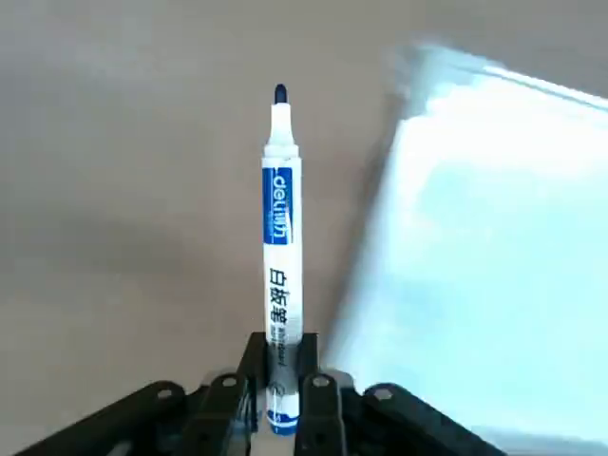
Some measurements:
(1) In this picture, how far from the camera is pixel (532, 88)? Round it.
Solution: 24 cm
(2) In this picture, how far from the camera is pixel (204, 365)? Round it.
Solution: 29 cm
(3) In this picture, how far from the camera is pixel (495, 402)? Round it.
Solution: 33 cm
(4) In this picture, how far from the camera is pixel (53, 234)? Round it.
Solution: 25 cm
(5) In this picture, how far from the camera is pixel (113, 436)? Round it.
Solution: 9 cm
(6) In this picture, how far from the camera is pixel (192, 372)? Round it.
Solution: 29 cm
